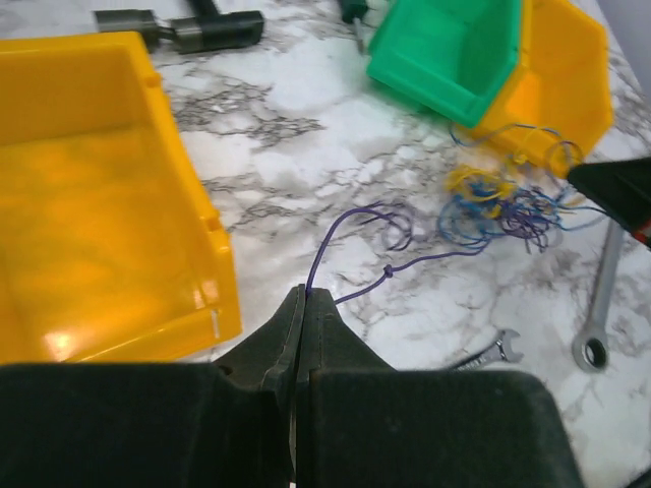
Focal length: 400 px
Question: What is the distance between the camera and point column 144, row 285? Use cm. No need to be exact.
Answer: Maybe 25 cm.

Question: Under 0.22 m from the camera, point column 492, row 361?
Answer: no

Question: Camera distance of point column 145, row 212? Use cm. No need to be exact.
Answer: About 27 cm.

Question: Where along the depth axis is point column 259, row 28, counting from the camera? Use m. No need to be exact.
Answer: I'd say 0.33 m.

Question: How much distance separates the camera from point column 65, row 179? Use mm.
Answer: Close to 255 mm.

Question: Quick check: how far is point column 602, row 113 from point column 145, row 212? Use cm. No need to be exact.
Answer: Close to 43 cm.

